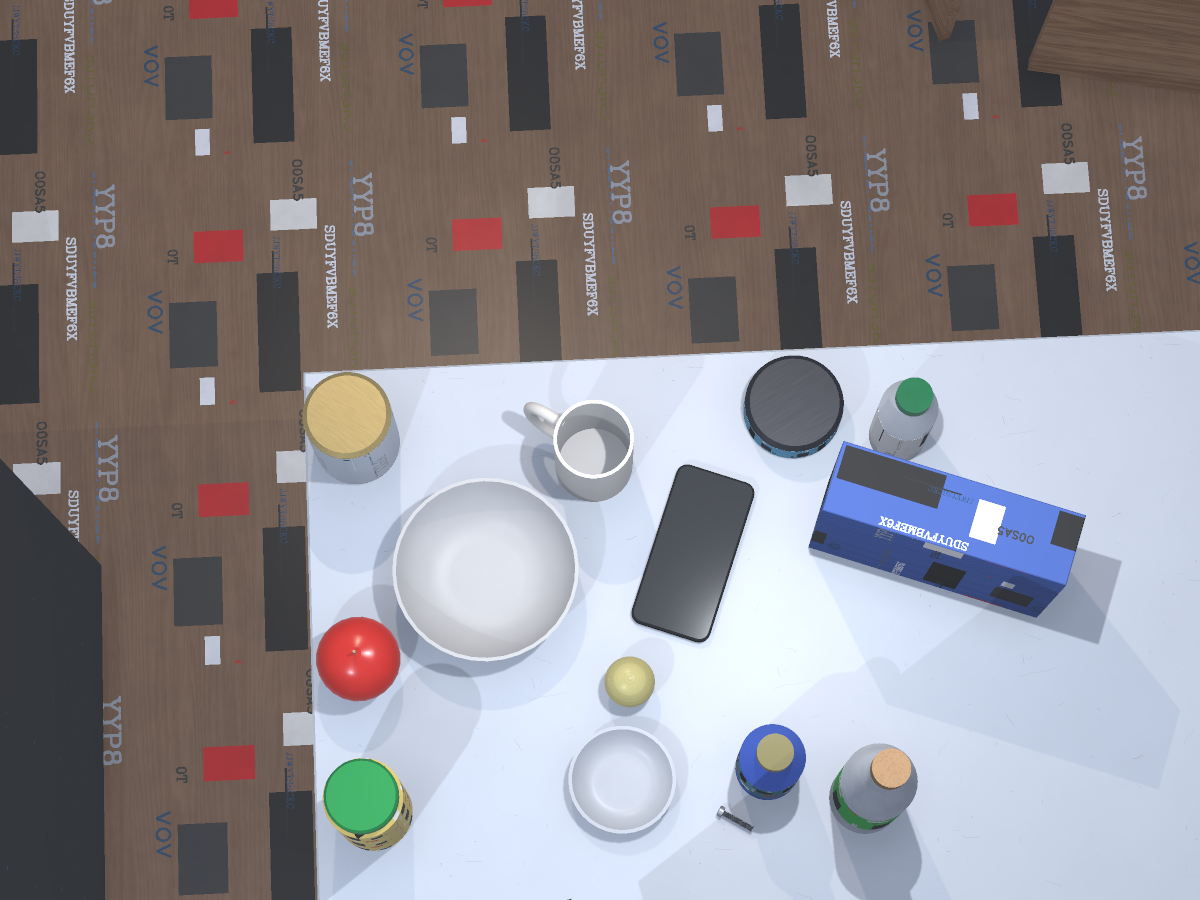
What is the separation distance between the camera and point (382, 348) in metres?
3.45

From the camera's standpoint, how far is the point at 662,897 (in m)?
2.41

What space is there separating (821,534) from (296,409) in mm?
1169

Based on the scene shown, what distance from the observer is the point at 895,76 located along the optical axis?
352.3 cm

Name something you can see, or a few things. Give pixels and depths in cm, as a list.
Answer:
- bolt (734, 818): 241.6 cm
- can (351, 427): 238.4 cm

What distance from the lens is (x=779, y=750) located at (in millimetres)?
2319

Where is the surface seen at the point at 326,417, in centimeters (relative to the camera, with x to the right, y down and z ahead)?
(-22.7, -2.7, 238.6)

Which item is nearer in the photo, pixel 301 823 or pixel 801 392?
pixel 801 392

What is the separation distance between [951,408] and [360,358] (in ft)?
3.67

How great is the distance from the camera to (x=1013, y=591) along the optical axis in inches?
93.93

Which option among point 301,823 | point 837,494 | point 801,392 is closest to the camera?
point 837,494

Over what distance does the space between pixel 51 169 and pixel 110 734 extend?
69.5cm

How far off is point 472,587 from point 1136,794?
588mm

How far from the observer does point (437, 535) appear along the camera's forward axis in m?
2.46

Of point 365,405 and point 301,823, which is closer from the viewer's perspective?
point 365,405

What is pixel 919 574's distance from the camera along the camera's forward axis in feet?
8.00

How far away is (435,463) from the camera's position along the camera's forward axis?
2.49 meters

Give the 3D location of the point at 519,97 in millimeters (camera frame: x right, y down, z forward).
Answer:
(-98, -430, 3518)
